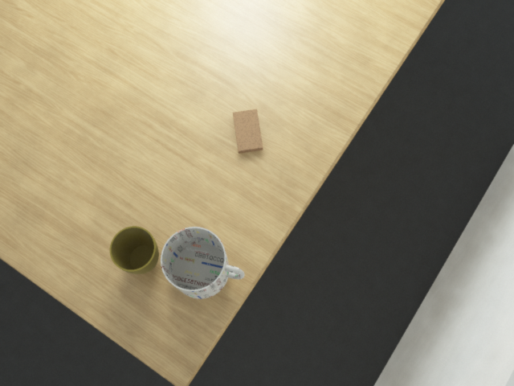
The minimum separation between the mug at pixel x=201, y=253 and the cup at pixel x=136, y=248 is 0.014 meters.
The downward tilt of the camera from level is 72 deg.
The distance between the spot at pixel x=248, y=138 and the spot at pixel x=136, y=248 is 0.273 meters.
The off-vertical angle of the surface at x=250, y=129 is 90 deg.
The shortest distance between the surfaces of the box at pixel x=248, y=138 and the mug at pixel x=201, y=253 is 0.171 meters.
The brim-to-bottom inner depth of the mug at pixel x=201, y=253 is 0.091 meters.
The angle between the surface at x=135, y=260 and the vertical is 90 deg.
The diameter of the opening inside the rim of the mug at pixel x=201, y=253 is 0.096 meters.
